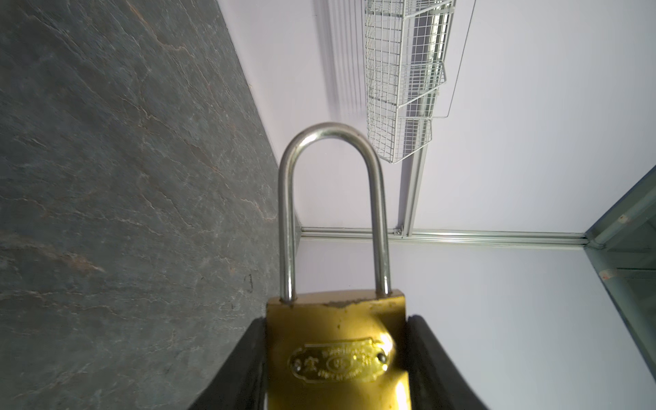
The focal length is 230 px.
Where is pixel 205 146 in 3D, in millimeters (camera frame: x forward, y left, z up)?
(372, 205, 84)

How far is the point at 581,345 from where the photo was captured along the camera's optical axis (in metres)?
0.599

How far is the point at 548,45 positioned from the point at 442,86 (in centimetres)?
17.7

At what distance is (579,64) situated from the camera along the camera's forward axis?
42.7cm

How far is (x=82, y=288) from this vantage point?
0.709 feet

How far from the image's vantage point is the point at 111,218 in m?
0.240

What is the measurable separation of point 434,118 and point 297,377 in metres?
0.558

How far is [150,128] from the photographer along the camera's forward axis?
11.07 inches

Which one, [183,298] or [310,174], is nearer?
[183,298]

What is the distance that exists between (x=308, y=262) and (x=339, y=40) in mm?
630

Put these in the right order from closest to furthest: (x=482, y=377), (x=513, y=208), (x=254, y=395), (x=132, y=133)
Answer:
1. (x=254, y=395)
2. (x=132, y=133)
3. (x=482, y=377)
4. (x=513, y=208)

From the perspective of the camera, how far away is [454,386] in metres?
0.062

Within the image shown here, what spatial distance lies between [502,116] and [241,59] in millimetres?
574

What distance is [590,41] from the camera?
0.402 meters

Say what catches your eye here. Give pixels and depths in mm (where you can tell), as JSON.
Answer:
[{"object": "shackle", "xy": [332, 130]}, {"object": "brass padlock", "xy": [337, 354], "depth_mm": 88}]

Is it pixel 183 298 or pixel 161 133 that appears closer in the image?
pixel 161 133

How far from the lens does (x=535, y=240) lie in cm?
76.4

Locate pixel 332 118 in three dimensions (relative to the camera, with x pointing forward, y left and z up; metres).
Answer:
(0.576, -0.001, 0.196)
